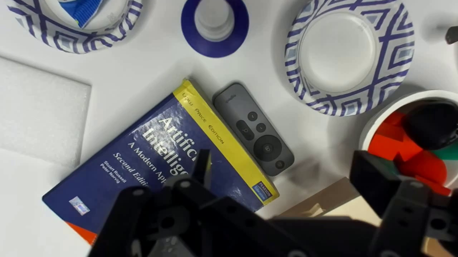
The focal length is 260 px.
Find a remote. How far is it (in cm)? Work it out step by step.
Location: (254, 128)
Opposite edges: (223, 88), (283, 171)
Size in pixels = √((283 − 223)² + (171 − 88)²) = 102 px
Actual size ≈ 14.2 cm
Depth = focal length × actual size / size in pixels = 260 × 14.2 / 102 = 36.2 cm
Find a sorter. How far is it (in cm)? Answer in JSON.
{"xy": [330, 194], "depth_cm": 36.2}
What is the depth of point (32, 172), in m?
0.365
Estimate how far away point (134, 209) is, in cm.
9.7
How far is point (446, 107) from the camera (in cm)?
28.5
